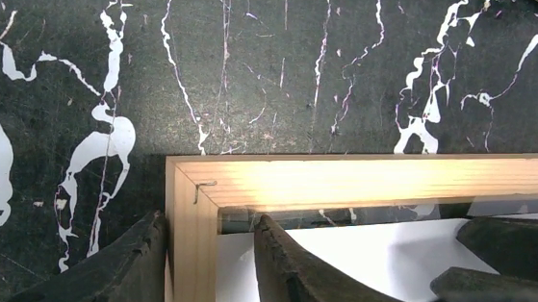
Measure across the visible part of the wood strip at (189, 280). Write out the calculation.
Actual size ≈ 1.4 cm
Edge pixels: (174, 280), (215, 281)
Size in the image = √((215 − 174)² + (281 − 280)²) = 41 px
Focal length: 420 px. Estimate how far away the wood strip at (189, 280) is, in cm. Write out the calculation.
Depth = focal length × actual size ÷ size in the image = 420 × 1.4 ÷ 41 = 14.3 cm
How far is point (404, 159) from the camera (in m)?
0.151
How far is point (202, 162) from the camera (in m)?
0.132
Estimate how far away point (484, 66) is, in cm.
17.6
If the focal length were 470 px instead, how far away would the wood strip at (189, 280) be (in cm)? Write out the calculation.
Depth = focal length × actual size ÷ size in the image = 470 × 1.4 ÷ 41 = 16.0 cm
